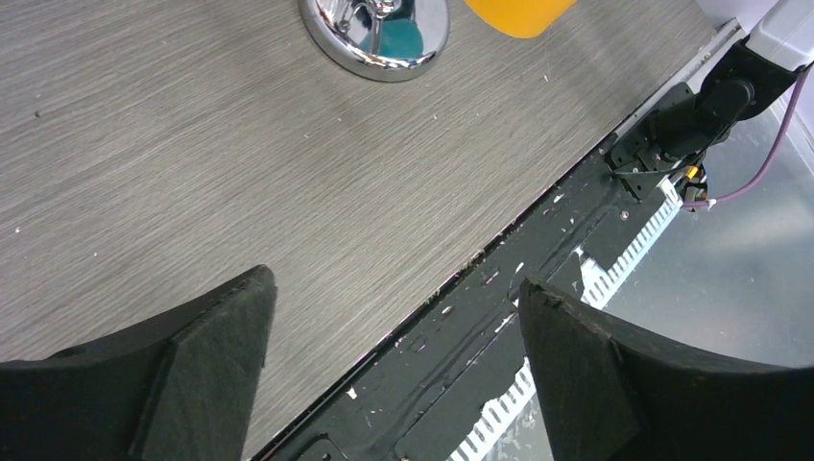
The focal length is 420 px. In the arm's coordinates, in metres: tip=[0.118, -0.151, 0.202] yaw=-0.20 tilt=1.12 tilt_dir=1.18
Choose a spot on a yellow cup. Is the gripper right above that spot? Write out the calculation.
Yellow cup: pixel (521, 18)
Where the gripper would land: (310, 303)
Gap right in the image ≈ 0.069 m
Gap up in the image ≈ 0.136 m
Image right, in the arm's axes = (cos(yaw), sin(yaw)) = (cos(-0.20), sin(-0.20)) = (0.980, -0.199)
Image up, in the arm's axes = (-sin(yaw), cos(yaw)) = (0.199, 0.980)
Move = gap right * image right + gap up * image up = 0.069 * (0.980, -0.199) + 0.136 * (0.199, 0.980) = (0.095, 0.120) m
Goal = tip + move = (0.118, -0.151) + (0.095, 0.120) = (0.213, -0.031) m
Length of the move = sqrt(0.095^2 + 0.120^2) = 0.153 m
Lined up (within 0.02 m)? 0.153 >= 0.02, so no
